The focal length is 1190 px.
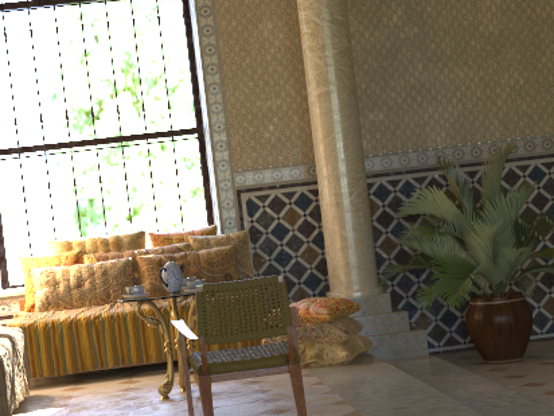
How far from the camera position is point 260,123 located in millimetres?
14634

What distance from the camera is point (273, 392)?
10.8m

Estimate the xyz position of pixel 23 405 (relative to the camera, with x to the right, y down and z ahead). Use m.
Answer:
(-2.52, 1.97, 11.73)

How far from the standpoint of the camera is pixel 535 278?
592 inches

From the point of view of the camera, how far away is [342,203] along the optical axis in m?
13.8

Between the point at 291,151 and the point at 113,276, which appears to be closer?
the point at 113,276

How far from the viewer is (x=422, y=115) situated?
14.9 meters

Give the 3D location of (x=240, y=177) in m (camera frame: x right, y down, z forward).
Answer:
(-0.46, -0.38, 14.59)

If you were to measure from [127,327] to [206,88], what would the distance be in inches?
128

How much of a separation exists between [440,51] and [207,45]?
9.49ft

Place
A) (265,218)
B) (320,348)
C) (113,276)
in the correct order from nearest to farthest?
1. (320,348)
2. (113,276)
3. (265,218)

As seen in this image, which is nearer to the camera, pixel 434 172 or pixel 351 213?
pixel 351 213

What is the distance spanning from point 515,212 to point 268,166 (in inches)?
122

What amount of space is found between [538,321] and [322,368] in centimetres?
408

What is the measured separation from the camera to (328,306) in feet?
40.5

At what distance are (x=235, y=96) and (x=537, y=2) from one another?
397 centimetres

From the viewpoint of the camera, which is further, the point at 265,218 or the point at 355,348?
the point at 265,218

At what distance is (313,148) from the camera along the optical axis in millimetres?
14062

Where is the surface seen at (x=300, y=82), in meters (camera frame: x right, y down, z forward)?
(0.28, -1.54, 14.71)

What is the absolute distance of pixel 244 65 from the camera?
14.6 metres

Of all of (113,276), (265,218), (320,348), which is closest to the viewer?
(320,348)

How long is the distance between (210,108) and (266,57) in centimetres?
94

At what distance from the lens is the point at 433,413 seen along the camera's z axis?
896 centimetres
